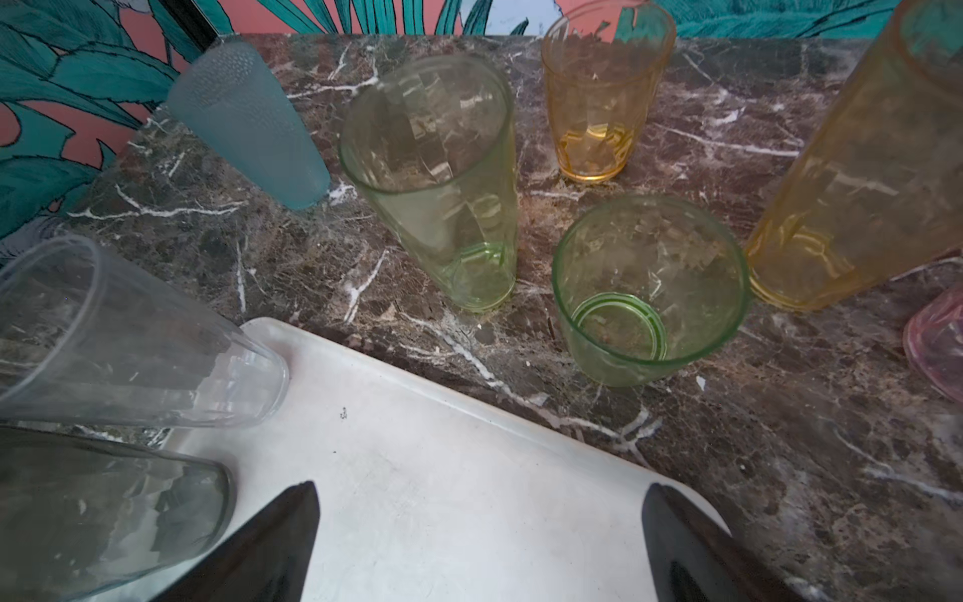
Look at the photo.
**Is the gripper located right or left of the short green tumbler @ (687,289) in the camera view?**
left

**The short green tumbler @ (687,289) stays put; if you carried the tall translucent green tapered tumbler @ (463,189) there, would you move it right or left across the image?**
right

**Please state whether the short green tumbler @ (687,289) is down or up from the tall translucent green tapered tumbler @ (463,189) in the image frame.**
down

